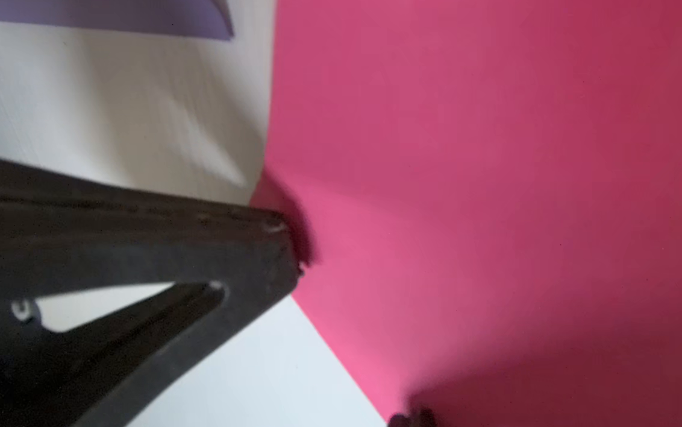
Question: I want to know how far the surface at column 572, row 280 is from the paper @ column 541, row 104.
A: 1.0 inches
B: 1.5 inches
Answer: A

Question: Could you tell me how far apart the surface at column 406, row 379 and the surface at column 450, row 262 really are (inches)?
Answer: 1.3 inches.

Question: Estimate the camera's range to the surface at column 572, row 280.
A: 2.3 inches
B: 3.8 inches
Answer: A

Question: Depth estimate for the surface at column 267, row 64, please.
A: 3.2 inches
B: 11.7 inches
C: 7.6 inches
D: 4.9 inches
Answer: A

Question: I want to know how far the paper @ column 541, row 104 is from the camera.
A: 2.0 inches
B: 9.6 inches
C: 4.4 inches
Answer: A

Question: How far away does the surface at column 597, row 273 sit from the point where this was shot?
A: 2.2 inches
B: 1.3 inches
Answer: A

